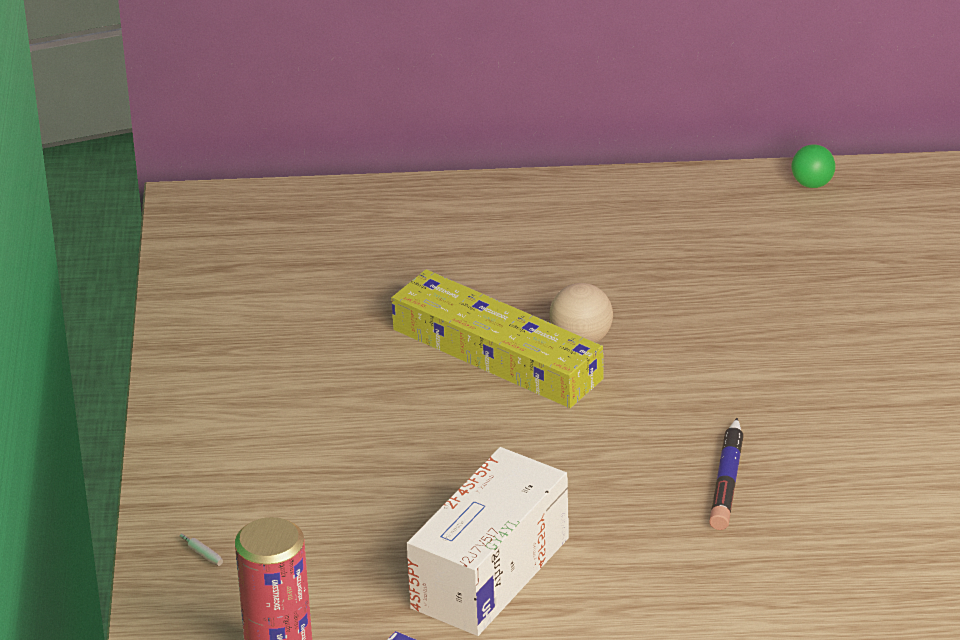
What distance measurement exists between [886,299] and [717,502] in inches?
12.87

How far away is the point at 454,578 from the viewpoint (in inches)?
118.00

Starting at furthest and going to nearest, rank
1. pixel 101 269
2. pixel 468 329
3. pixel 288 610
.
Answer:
1. pixel 101 269
2. pixel 468 329
3. pixel 288 610

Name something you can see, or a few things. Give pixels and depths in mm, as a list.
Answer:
- box (498, 338): 3260 mm
- plug (203, 550): 3100 mm

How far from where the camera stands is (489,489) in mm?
3052

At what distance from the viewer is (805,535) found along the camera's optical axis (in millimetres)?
3103

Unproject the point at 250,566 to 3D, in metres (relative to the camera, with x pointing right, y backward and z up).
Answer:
(-0.175, -2.909, -0.188)

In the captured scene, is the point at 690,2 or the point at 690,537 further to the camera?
the point at 690,2

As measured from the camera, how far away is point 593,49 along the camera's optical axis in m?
3.487

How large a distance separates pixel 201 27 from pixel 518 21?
28.7 centimetres

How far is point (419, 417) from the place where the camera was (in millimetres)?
3239

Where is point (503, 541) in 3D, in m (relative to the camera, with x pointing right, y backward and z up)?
(0.018, -3.005, -0.174)

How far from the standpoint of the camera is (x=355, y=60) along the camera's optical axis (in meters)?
3.489

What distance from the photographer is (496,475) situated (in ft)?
10.058

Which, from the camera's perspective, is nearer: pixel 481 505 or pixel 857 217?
pixel 481 505

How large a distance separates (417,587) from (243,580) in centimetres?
16.8

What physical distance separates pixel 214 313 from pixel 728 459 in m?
0.499

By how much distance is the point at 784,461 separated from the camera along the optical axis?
317.7 centimetres
